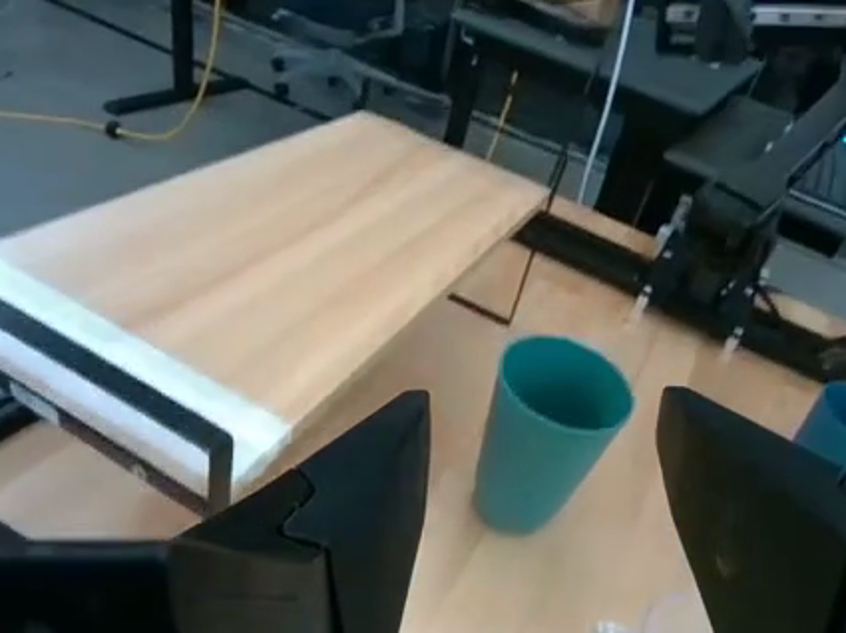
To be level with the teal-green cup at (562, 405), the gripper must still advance 30 centimetres.
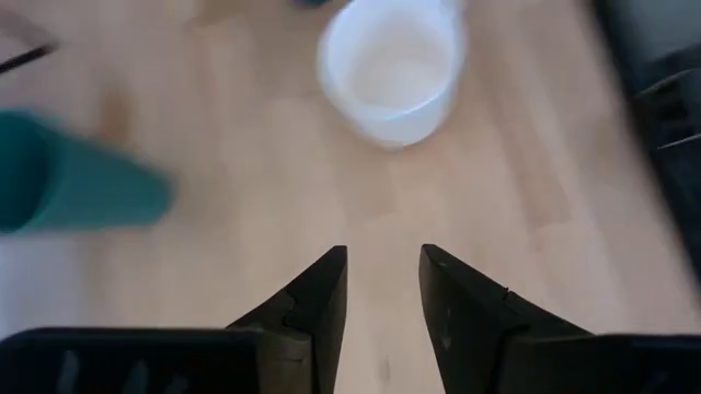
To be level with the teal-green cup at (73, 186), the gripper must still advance 12 centimetres.
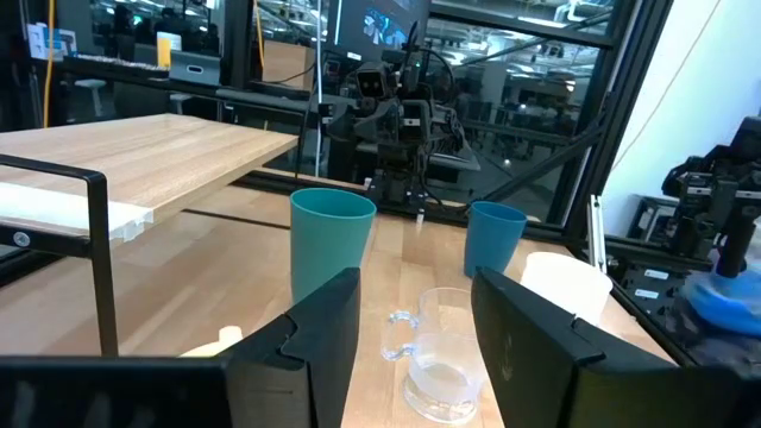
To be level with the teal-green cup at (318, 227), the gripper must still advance 23 centimetres.
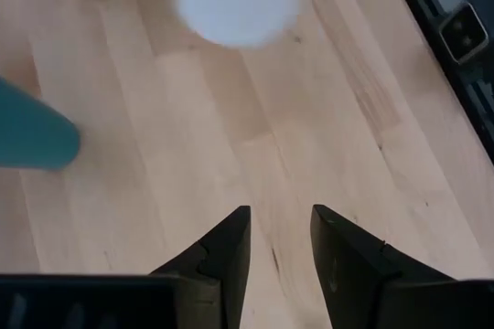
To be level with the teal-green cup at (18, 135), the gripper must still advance 14 centimetres.
